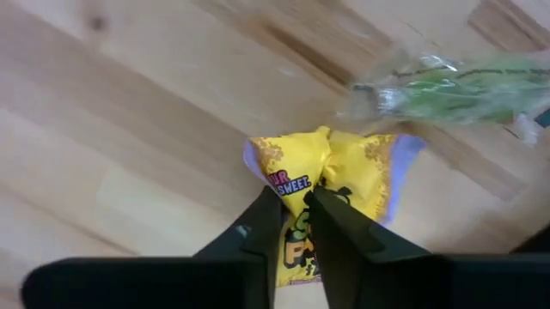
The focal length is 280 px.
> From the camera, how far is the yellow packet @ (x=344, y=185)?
3.9 in
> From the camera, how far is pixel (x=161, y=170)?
5.0 in
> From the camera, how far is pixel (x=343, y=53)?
3.9 in
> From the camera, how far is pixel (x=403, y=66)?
3.9 in
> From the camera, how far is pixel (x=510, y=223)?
4.9 in
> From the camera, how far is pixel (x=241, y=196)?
5.1 in
